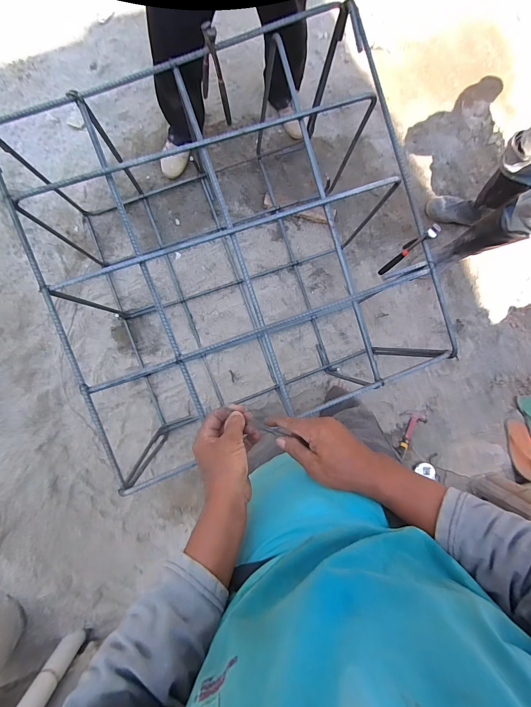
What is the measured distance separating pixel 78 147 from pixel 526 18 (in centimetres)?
170.7

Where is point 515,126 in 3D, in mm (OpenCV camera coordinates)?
(963, -873, 1220)

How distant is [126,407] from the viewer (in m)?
1.15

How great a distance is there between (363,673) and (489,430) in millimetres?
1268

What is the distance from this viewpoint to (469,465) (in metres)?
1.11

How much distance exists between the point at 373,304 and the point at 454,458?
24.67 inches

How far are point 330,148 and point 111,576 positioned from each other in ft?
5.40

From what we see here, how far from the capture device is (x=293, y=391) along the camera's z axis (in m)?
1.21

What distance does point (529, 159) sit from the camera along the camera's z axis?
0.80 m

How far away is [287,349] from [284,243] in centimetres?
40.0

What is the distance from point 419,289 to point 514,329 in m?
0.39

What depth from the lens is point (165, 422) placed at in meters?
1.16

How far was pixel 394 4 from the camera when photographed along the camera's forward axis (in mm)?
1179

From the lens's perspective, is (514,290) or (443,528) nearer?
(443,528)

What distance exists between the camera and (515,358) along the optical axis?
1.22 m

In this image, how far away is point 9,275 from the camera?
1090 millimetres

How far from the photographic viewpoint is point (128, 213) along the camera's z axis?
1113mm

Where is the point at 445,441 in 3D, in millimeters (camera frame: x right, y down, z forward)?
(663, 325, 1168)

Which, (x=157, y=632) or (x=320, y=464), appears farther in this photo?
(x=320, y=464)

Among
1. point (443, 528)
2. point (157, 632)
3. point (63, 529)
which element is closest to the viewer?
point (157, 632)

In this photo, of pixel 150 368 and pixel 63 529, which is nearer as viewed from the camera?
pixel 150 368

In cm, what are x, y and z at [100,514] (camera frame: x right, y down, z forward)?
(-55.3, 54.1, 106.2)

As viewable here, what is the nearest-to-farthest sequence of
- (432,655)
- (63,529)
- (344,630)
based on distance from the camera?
1. (432,655)
2. (344,630)
3. (63,529)
